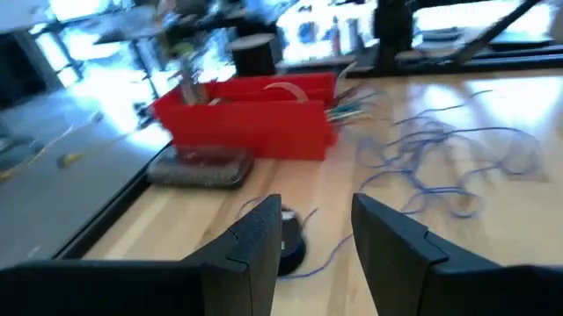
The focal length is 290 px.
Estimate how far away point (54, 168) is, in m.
2.191
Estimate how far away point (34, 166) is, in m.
2.267
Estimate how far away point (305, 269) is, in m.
0.284
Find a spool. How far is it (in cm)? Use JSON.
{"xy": [292, 247], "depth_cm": 28.9}
